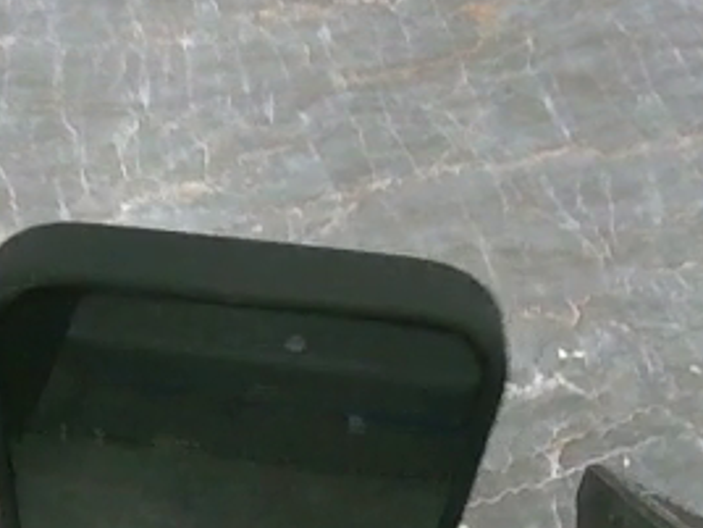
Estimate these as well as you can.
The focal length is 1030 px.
Need to know the nearer one: the surface at (255, 271) or the black phone at (224, 505).
=> surface at (255, 271)
Need to know the nearer one: the surface at (310, 500) or the surface at (116, 148).
=> surface at (310, 500)
Need to know the nearer one: the surface at (182, 1) or the surface at (124, 413).
=> surface at (124, 413)
what is distance of the surface at (497, 74) to the camera
(in metres) Number only.
=> 0.415
So how far away from us is the surface at (158, 61) in this picture in metres? Number only.
=> 0.399
